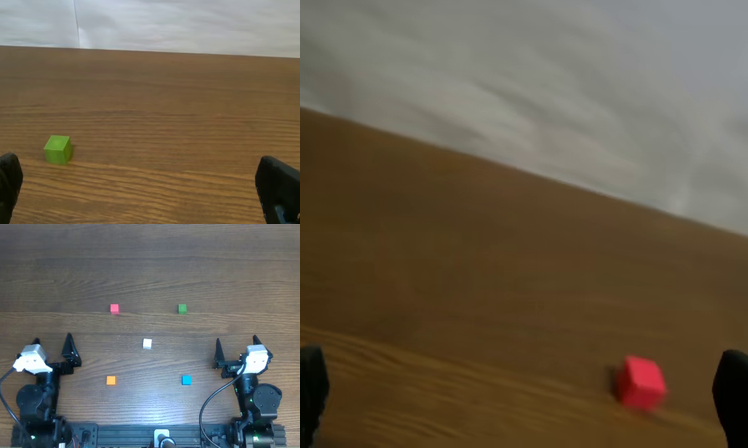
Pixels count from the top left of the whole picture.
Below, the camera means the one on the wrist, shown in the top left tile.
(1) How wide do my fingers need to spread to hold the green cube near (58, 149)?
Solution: Maybe 3.6 centimetres.
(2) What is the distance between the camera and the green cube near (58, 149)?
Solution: Estimated at 30.6 centimetres.
